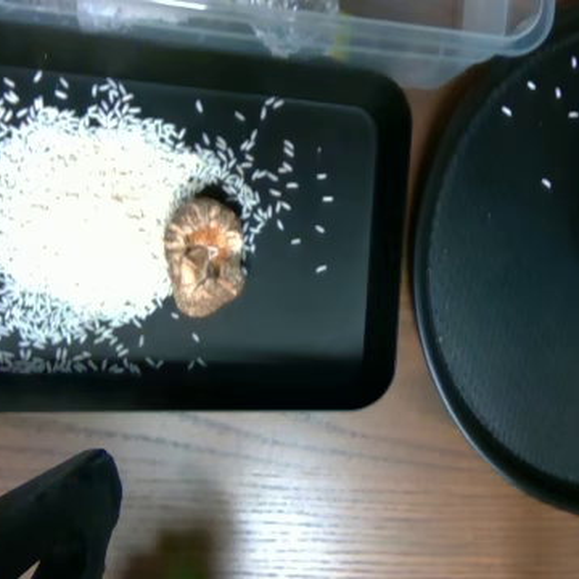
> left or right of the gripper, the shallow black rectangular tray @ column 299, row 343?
Left, as far as I can tell.
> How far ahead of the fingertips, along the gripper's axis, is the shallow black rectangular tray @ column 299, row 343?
8.0 inches along the approach axis.
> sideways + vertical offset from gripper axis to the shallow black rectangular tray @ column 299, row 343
Move the gripper 1.6 inches left and 3.9 inches down.
